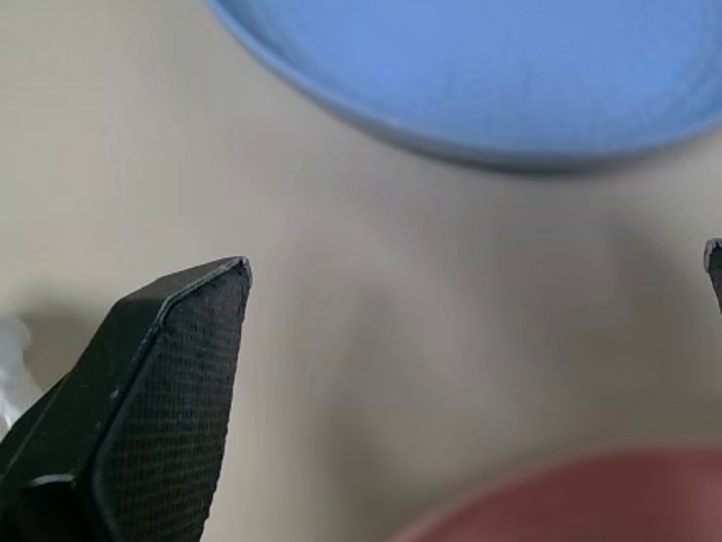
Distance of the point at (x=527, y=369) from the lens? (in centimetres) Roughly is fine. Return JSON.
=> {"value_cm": 15}
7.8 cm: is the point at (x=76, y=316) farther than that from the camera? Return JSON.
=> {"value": true}
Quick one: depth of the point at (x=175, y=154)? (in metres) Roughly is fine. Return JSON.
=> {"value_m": 0.17}
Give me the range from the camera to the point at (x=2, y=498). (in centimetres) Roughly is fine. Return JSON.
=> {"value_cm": 6}
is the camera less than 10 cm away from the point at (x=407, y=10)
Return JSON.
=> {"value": false}
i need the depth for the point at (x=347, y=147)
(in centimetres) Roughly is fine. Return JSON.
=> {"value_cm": 18}
